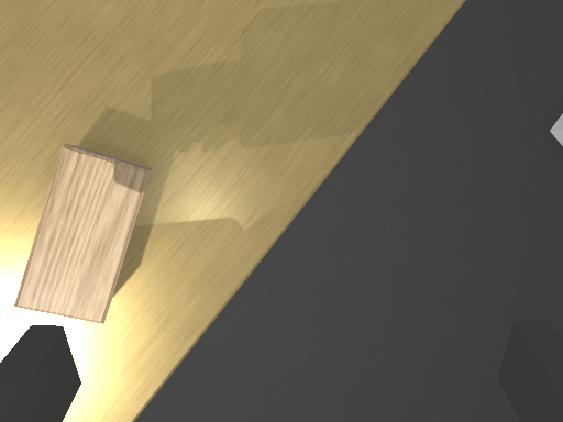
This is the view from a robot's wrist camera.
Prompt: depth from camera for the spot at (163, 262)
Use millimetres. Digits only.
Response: 226

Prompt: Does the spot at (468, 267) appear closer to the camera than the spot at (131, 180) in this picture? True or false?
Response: False

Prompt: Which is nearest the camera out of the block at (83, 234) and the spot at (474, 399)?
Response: block at (83, 234)

